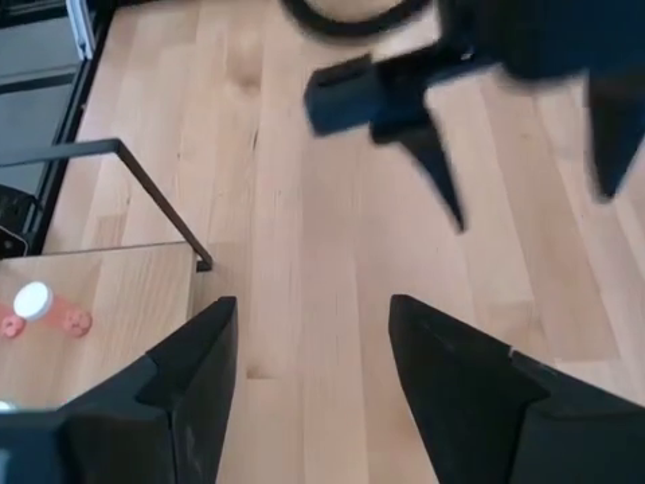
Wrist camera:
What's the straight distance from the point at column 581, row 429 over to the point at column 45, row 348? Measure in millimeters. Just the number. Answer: 393
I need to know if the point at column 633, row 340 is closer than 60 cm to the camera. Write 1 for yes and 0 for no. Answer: 1
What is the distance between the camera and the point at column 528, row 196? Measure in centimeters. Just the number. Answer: 40.2
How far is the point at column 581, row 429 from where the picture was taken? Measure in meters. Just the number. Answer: 0.052
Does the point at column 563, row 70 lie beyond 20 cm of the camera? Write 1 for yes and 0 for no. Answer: 0
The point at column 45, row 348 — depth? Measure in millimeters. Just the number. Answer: 339
